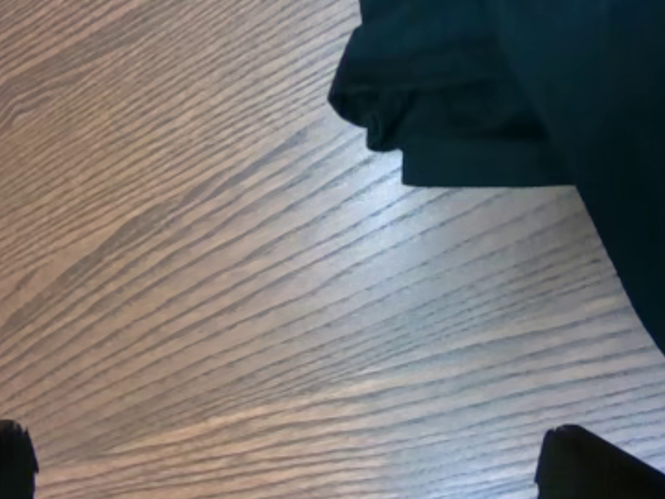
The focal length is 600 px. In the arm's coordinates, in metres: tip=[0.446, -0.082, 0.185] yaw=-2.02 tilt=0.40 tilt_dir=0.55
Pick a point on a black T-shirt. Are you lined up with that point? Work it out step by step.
Black T-shirt: at (619, 50)
Spot straight below the gripper: (427, 228)
Error right in the picture: about 0.065 m
Error up in the picture: about 0.073 m
Picture right, in the arm's axes = (cos(yaw), sin(yaw)) = (cos(-2.02), sin(-2.02)) = (-0.434, -0.901)
Picture up, in the arm's axes = (-sin(yaw), cos(yaw)) = (0.901, -0.434)
Move = error right * picture right + error up * picture up = 0.065 * (-0.434, -0.901) + 0.073 * (0.901, -0.434) = (0.038, -0.090) m
New position = tip + move = (0.446, -0.082) + (0.038, -0.090) = (0.484, -0.172) m
Distance to move = sqrt(0.038^2 + (-0.090)^2) = 0.098 m
Lined up (within 0.02 m)? 0.098 >= 0.02, so no
